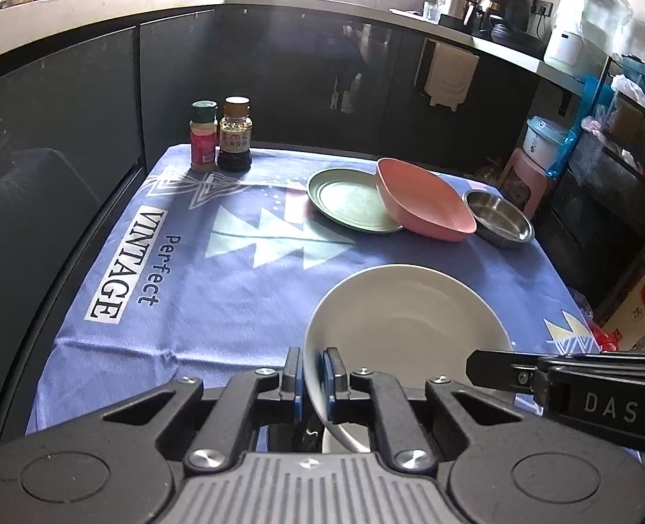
**What is the range offset of pixel (342,78) behind the cloth-covered table at (178,251) (cm)? Don't guess: give "absent" if it isn't shown.**
roughly 102.1 centimetres

**Find a green plate and give the pixel. Don't guess: give "absent" if it isn't shown.**
(348,199)

**Estimate the camera's range to the pink bowl. Answer in cm. Don't guess: give "absent" if it isn't shown.**
roughly 49.5 centimetres

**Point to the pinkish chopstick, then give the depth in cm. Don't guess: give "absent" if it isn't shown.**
absent

